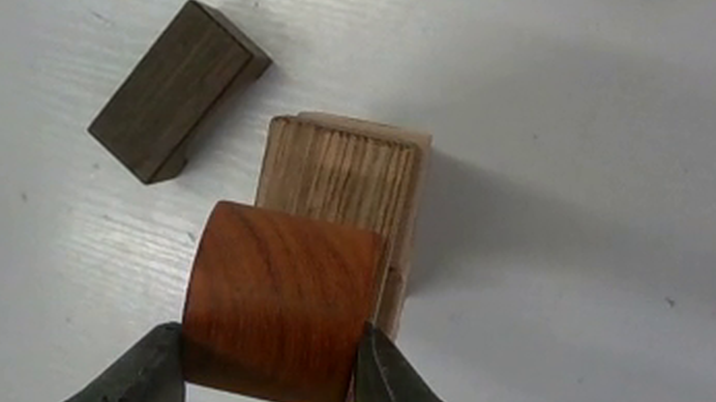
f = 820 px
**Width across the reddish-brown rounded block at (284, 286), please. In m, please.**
0.032 metres.

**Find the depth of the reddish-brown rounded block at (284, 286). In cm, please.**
14.6 centimetres.

